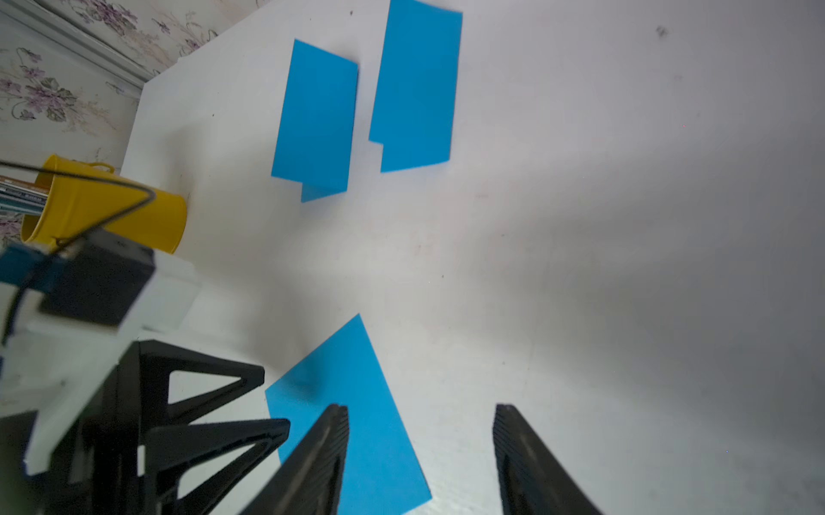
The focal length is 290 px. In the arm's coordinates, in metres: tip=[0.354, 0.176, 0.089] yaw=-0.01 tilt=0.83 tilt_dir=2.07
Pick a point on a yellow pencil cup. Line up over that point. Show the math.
Yellow pencil cup: at (81, 202)
Spot straight below the gripper: (487, 381)
Offset right in the picture: about -0.396 m
Offset up in the picture: about 0.144 m
Picture right, in the arm's axes = (cos(yaw), sin(yaw)) = (cos(-0.01), sin(-0.01)) = (1.000, -0.010)
Picture up, in the arm's axes = (-sin(yaw), cos(yaw)) = (0.010, 1.000)
Move = offset right * picture right + offset up * picture up = -0.396 * (1.000, -0.010) + 0.144 * (0.010, 1.000) = (-0.395, 0.148) m
New position = tip + move = (0.354, 0.176) + (-0.395, 0.148) = (-0.041, 0.324) m
Length of the move = sqrt((-0.395)^2 + 0.148^2) = 0.422 m
Lined up to begin with (within 0.02 m)? 0.422 >= 0.02, so no
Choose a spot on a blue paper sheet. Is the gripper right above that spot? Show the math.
Blue paper sheet: at (414, 110)
Spot straight below the gripper: (487, 381)
Offset right in the picture: about -0.040 m
Offset up in the picture: about 0.172 m
Picture right, in the arm's axes = (cos(yaw), sin(yaw)) = (cos(-0.01), sin(-0.01)) = (1.000, -0.010)
Picture up, in the arm's axes = (-sin(yaw), cos(yaw)) = (0.010, 1.000)
Move = offset right * picture right + offset up * picture up = -0.040 * (1.000, -0.010) + 0.172 * (0.010, 1.000) = (-0.038, 0.172) m
New position = tip + move = (0.354, 0.176) + (-0.038, 0.172) = (0.316, 0.348) m
Length of the move = sqrt((-0.038)^2 + 0.172^2) = 0.176 m
Lined up (within 0.02 m)? 0.176 >= 0.02, so no
